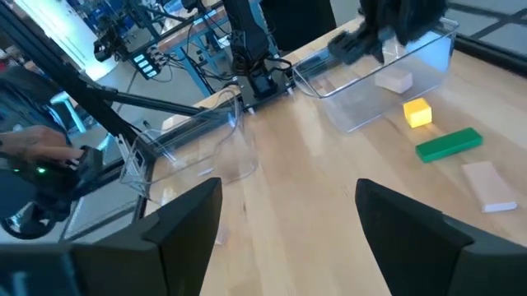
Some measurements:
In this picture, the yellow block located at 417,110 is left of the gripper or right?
Right.

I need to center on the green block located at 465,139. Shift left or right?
Right.

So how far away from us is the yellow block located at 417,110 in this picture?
40.8 centimeters.

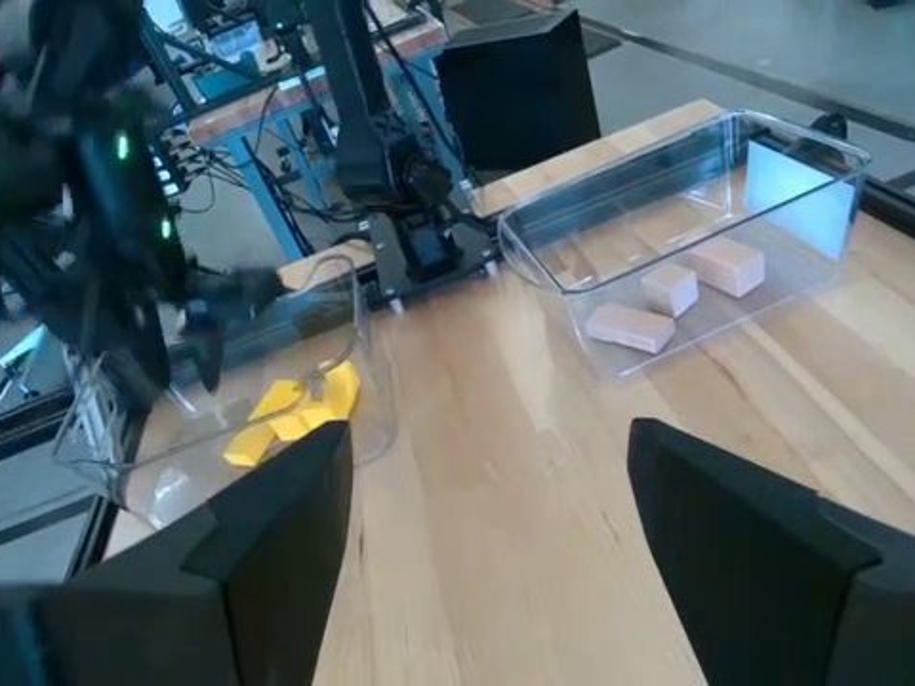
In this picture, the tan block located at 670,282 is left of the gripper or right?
Right.

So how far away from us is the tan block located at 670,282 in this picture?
48.2 centimeters.

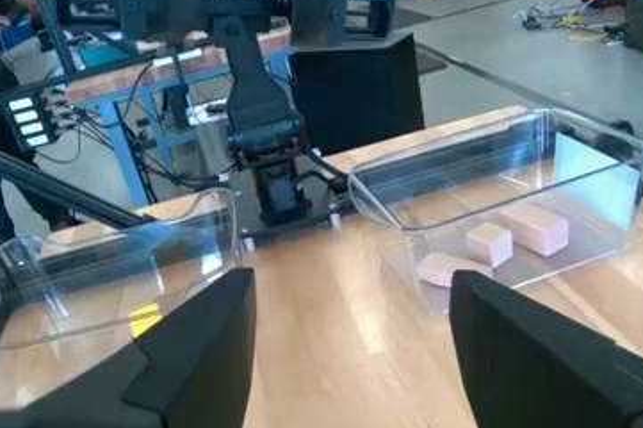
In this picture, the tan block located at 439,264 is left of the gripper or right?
Right.

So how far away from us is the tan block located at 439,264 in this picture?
53.6 centimeters.

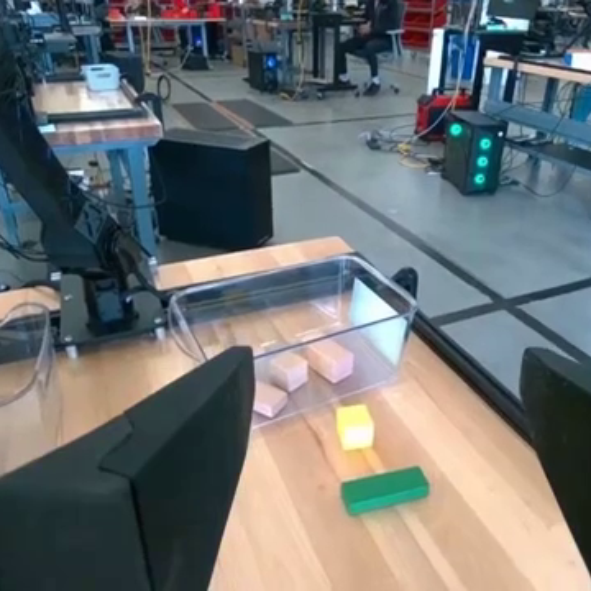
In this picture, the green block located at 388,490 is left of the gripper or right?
Right.

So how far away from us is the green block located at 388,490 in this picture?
46.2 centimeters.

